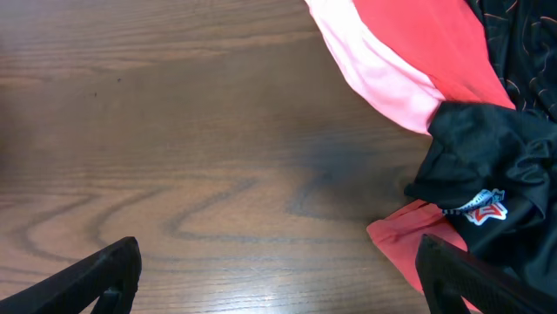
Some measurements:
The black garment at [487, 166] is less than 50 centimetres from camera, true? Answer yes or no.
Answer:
Yes
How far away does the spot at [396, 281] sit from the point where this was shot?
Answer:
About 26.1 centimetres.
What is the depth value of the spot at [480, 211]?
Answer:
The spot at [480, 211] sits about 23.9 centimetres away.
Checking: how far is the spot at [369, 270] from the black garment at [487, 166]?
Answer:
My estimate is 14.9 centimetres.
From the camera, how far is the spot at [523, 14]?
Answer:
The depth is 30.3 centimetres.
